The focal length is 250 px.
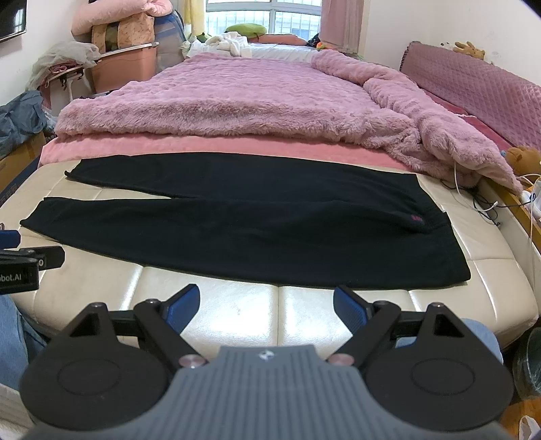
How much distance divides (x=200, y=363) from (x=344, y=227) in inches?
15.04

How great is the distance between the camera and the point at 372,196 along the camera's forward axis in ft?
1.61

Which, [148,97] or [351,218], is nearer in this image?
[351,218]

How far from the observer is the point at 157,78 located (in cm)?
131.0

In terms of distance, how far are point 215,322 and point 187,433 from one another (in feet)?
0.92

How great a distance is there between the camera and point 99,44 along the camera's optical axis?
1.29 meters

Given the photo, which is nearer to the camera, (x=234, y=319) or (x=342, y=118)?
(x=234, y=319)

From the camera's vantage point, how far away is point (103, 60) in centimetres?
140.0

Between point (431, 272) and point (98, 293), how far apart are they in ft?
1.71

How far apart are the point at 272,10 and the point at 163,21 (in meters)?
1.34

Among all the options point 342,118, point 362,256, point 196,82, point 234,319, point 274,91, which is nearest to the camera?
point 234,319

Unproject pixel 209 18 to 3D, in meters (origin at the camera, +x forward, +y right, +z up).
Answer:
(2.168, -0.680, 2.466)

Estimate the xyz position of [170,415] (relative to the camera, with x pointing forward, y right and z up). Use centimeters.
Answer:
(3.7, -1.9, -3.6)

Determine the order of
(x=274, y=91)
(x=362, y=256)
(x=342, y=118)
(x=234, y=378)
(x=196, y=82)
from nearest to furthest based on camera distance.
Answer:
(x=234, y=378) → (x=362, y=256) → (x=342, y=118) → (x=274, y=91) → (x=196, y=82)

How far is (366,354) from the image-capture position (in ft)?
0.20

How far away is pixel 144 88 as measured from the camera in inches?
36.29

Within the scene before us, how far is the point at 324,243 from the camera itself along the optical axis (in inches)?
15.48

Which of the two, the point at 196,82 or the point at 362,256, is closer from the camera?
the point at 362,256

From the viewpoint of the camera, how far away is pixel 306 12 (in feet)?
7.06

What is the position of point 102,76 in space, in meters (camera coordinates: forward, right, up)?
(1.514, -1.385, 1.283)

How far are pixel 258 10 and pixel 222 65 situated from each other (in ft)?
5.18

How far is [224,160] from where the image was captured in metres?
0.57

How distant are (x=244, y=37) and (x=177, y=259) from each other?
245.5 centimetres
